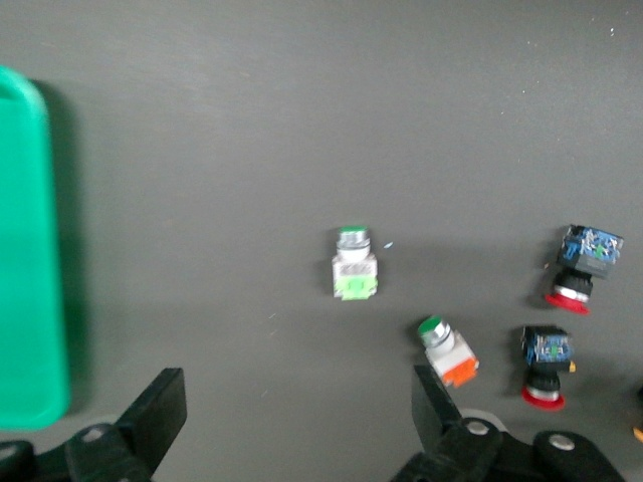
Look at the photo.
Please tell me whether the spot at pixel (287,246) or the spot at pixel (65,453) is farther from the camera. The spot at pixel (287,246).
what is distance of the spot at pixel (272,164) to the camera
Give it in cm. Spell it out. Thirty-five centimetres.
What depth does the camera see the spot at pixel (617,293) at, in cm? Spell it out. Thirty-eight centimetres.
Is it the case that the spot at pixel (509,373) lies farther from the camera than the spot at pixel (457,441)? Yes.
